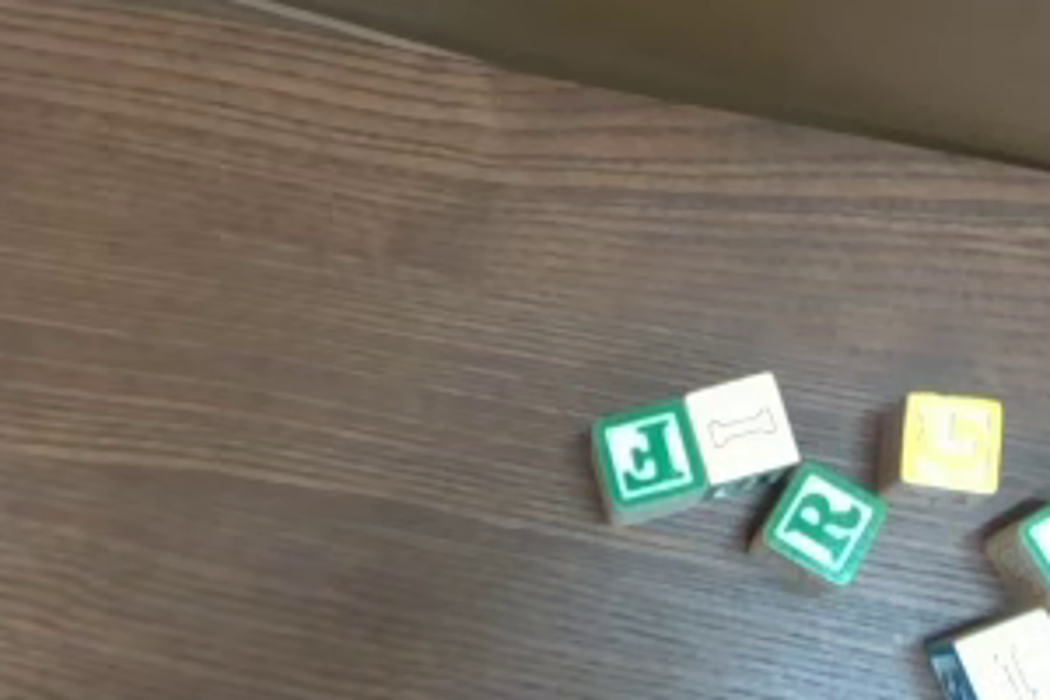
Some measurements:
The physical width of the yellow cube near [943, 439] comes out to 3.5 centimeters.
